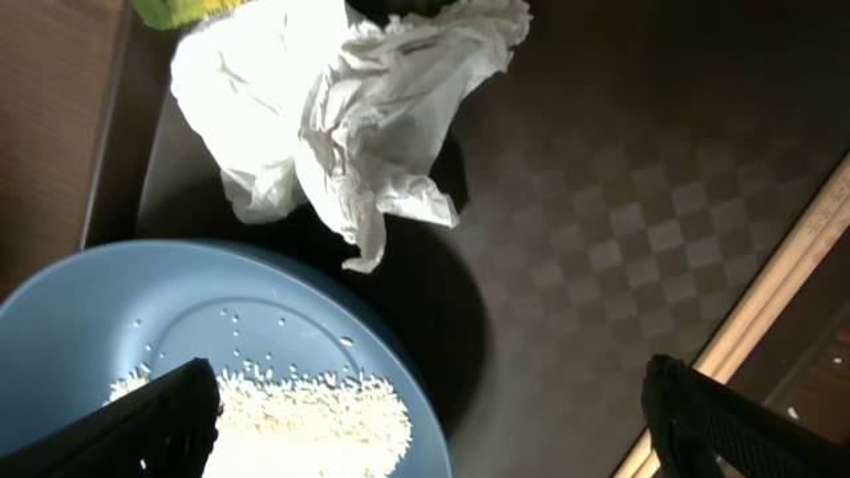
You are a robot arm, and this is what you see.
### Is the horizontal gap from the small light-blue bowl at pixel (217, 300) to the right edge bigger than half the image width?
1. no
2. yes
2.

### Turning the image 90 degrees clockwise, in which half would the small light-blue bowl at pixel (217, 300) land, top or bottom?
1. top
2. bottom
1.

